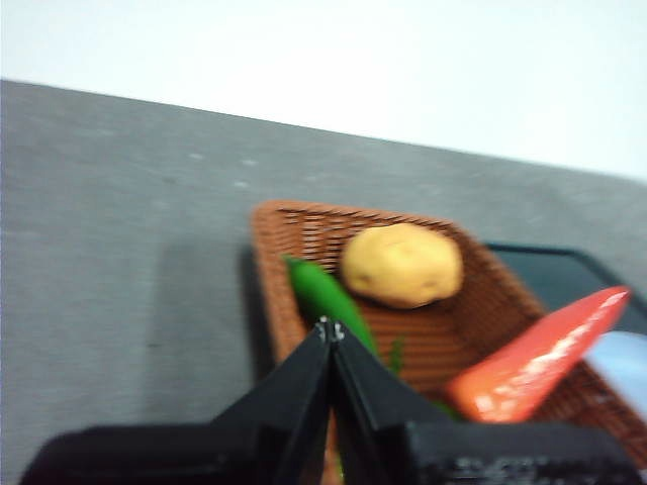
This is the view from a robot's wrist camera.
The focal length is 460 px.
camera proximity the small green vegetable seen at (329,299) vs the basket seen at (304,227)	small green vegetable
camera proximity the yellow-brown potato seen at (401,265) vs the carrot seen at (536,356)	carrot
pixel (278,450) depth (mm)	65
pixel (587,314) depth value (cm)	28.2
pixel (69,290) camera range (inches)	12.3
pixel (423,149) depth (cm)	86.4
